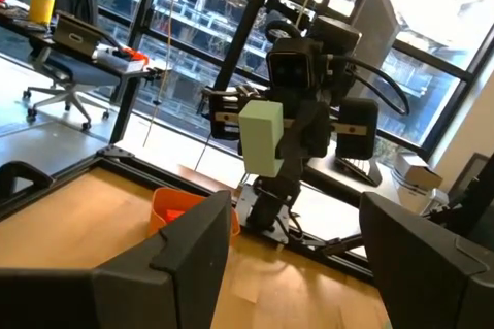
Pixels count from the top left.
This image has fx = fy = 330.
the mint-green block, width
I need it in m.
0.034m.

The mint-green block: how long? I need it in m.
0.071m.

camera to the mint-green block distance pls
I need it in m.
0.289m.

